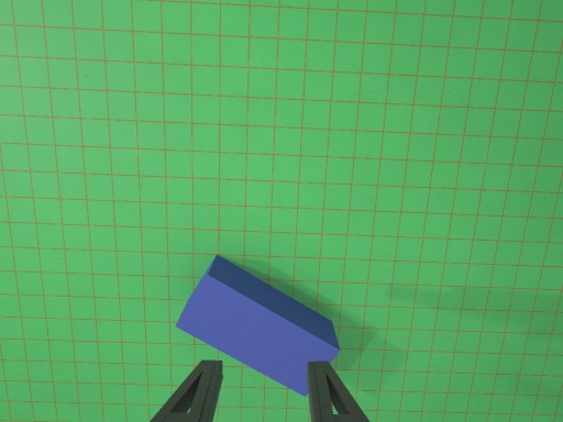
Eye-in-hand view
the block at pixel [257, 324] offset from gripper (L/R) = 0.006 meters to the left
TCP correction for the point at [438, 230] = 0.094 meters to the right, 0.024 meters up
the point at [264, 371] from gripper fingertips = 0.077 meters
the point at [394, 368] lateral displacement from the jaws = 0.075 meters to the right
